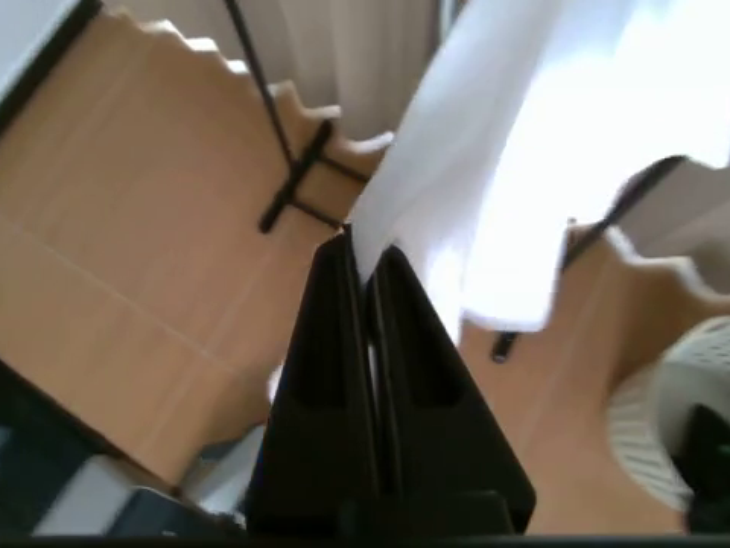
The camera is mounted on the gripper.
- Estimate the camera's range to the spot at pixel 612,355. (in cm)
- It's roughly 132.0 centimeters from the lens.
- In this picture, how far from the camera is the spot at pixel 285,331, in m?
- 1.387 meters, roughly.
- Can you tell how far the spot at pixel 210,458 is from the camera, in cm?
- About 108.9 centimeters.
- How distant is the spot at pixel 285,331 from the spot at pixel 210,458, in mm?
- I'd say 412 millimeters.
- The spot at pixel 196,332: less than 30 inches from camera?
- no
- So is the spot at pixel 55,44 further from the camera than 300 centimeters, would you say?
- no
